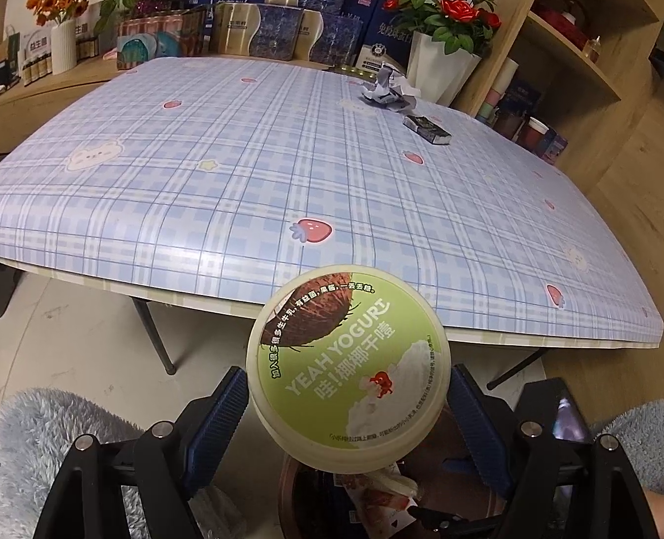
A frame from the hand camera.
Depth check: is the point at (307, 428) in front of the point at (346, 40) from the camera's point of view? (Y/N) Y
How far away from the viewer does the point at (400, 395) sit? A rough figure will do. 10 cm
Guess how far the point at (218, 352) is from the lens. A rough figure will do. 63 cm
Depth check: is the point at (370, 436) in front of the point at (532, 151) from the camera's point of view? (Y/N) Y
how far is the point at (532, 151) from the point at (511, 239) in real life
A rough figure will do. 66 cm
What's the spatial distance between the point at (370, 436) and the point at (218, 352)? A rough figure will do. 61 cm
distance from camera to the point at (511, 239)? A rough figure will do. 30 cm
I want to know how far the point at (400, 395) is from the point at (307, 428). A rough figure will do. 4 cm
